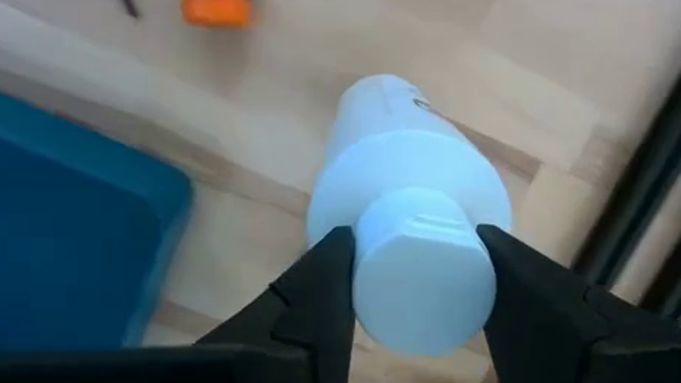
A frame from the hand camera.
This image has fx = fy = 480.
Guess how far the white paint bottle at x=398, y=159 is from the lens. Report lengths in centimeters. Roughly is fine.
roughly 11 centimeters

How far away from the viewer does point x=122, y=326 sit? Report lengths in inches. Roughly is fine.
roughly 13 inches

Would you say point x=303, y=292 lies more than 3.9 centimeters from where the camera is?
yes

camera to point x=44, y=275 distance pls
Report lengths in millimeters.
roughly 314 millimeters

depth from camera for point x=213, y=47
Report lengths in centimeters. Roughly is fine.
roughly 27 centimeters

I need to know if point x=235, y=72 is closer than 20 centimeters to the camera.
no

